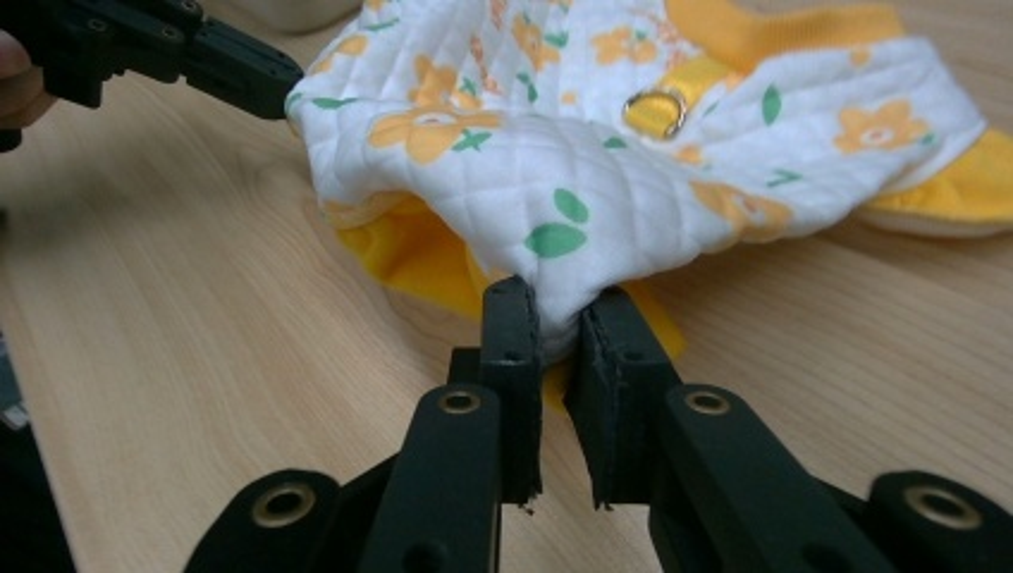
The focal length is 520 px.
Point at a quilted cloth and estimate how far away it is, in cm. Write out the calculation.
Location: (765, 175)
Opposite edges: (314, 179), (928, 179)
Span in pixels = 928 - 314 = 614 px
True span ≈ 19.5 cm
Depth = focal length · true span / span in pixels = 520 · 19.5 / 614 = 16.5 cm
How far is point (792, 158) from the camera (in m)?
0.175
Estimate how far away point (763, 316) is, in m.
0.162
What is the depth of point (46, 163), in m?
0.293
